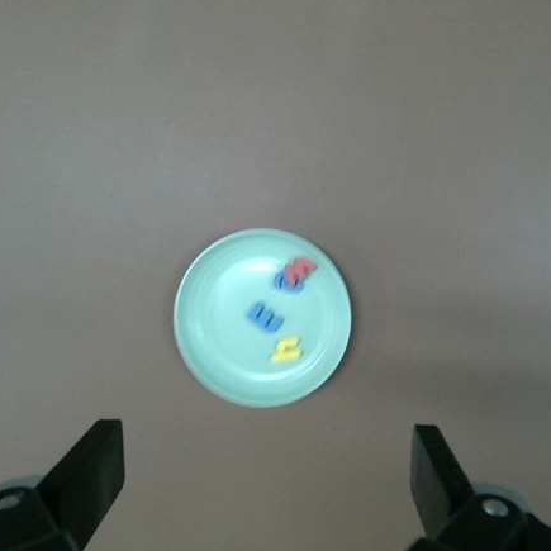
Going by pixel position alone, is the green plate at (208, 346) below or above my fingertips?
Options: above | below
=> above
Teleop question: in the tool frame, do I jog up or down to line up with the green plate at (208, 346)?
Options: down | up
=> down
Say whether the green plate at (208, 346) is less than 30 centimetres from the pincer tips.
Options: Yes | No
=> No
